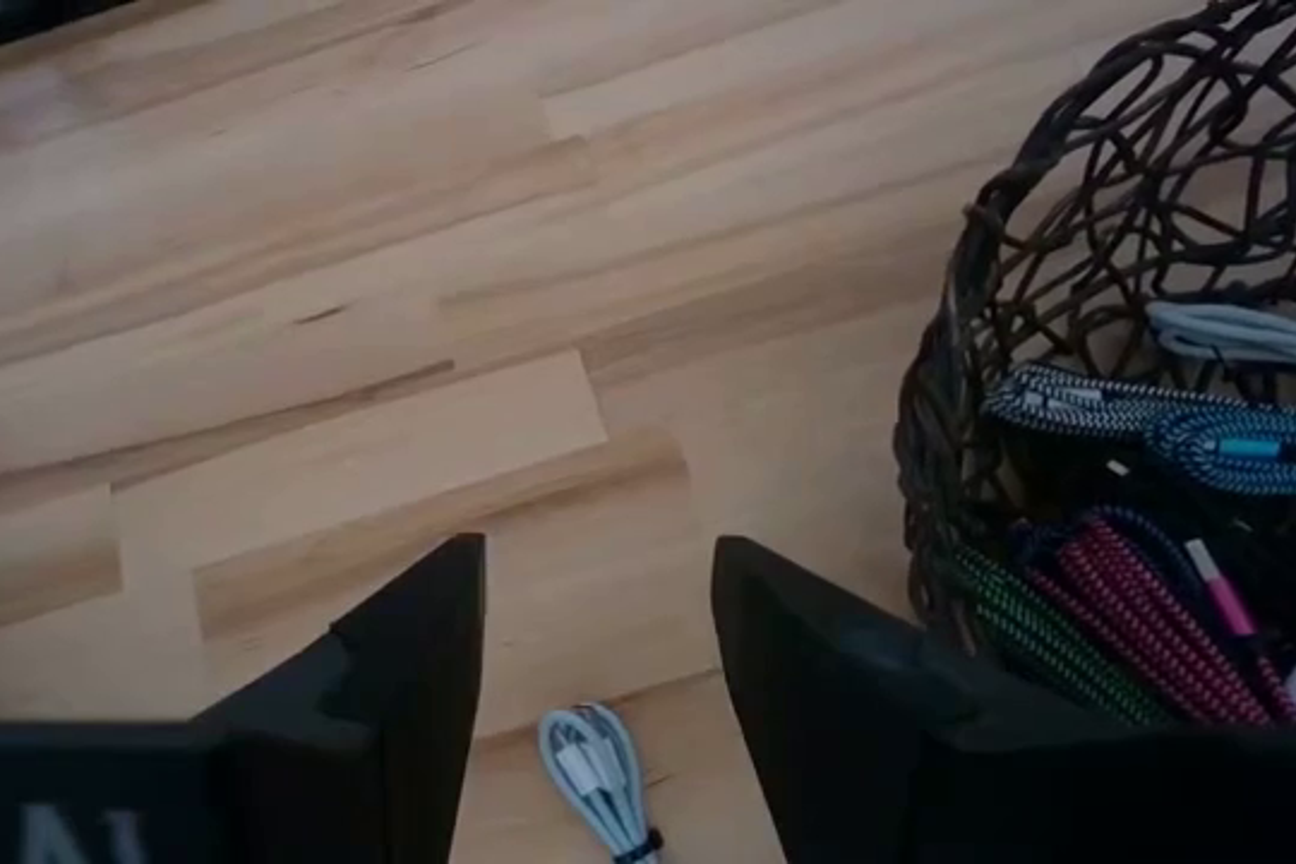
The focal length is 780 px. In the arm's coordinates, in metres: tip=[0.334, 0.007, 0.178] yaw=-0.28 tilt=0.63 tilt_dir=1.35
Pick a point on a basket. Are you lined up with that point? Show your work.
Basket: at (1138, 212)
Spot straight below the gripper: (590, 630)
Offset right in the picture ≈ 0.220 m
Offset up in the picture ≈ 0.159 m
Picture right, in the arm's axes = (cos(yaw), sin(yaw)) = (cos(-0.28), sin(-0.28)) = (0.961, -0.276)
Picture up, in the arm's axes = (-sin(yaw), cos(yaw)) = (0.276, 0.961)
Move = offset right · picture right + offset up · picture up = 0.220 · (0.961, -0.276) + 0.159 · (0.276, 0.961) = (0.255, 0.092) m
Goal = tip + move = (0.334, 0.007) + (0.255, 0.092) = (0.589, 0.099) m
Length of the move = √(0.255² + 0.092²) = 0.271 m
Lined up (within 0.02 m)? 0.271 ≥ 0.02, so no
